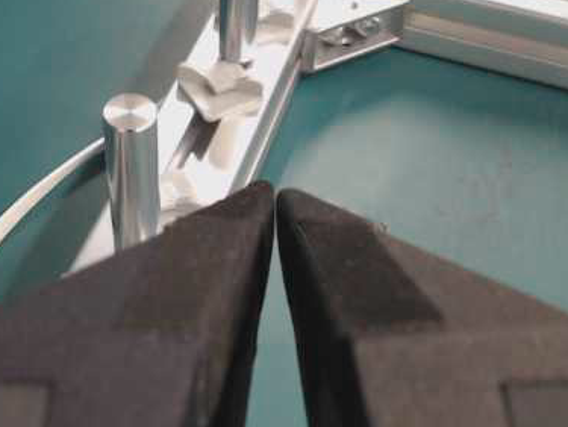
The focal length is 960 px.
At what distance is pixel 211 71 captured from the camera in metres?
0.29

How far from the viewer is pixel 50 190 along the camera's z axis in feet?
0.97

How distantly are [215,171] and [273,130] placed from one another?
4.9 cm

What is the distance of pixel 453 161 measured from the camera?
1.048ft

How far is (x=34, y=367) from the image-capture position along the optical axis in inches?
3.61

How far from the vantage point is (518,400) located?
0.08 m

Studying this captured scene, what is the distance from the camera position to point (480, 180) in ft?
1.03

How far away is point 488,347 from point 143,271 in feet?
0.14

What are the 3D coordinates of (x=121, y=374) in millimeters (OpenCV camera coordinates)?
(-15, 15, 92)

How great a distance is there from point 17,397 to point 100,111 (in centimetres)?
24.0

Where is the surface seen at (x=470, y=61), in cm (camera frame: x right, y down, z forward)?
(6.7, -5.5, 34.8)

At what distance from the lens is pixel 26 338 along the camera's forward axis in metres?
0.10

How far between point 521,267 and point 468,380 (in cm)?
21.1

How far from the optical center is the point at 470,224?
30.2 cm

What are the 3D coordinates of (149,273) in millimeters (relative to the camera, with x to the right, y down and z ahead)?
(-16, 7, 115)

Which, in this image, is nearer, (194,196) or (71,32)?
(194,196)

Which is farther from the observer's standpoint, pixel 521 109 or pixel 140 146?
pixel 521 109

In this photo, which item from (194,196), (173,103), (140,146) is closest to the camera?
(140,146)

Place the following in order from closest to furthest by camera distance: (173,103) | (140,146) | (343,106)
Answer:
1. (140,146)
2. (173,103)
3. (343,106)

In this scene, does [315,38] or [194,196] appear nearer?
[194,196]

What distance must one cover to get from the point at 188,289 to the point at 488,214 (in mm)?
210

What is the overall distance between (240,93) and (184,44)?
2.86 inches

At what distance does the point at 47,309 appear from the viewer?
10.4cm
